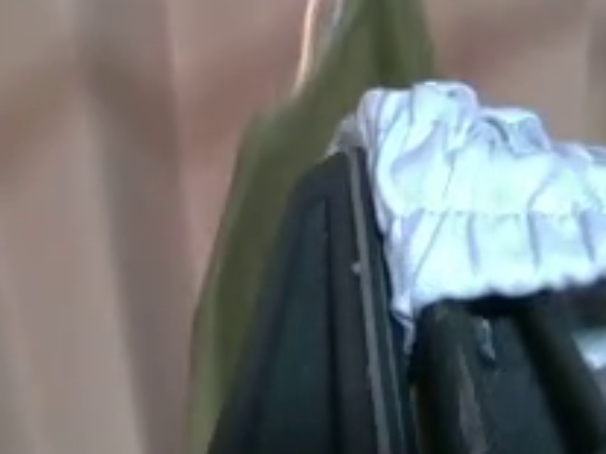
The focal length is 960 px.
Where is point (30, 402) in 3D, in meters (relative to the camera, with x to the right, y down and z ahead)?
(-0.191, 0.123, 0.676)

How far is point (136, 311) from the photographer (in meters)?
0.674

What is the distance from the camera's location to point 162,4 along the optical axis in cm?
59.5

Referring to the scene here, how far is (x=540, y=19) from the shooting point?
2.298ft

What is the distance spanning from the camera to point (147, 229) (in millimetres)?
652

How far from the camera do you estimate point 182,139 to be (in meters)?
0.636

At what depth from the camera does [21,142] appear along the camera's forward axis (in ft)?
1.968

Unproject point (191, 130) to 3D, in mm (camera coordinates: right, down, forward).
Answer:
(-73, -65, 636)

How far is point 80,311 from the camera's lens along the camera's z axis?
65.8cm

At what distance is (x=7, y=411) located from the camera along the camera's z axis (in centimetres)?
67.3

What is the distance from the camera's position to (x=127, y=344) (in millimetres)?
682

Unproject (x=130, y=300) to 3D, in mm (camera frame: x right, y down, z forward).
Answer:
(-119, 50, 669)
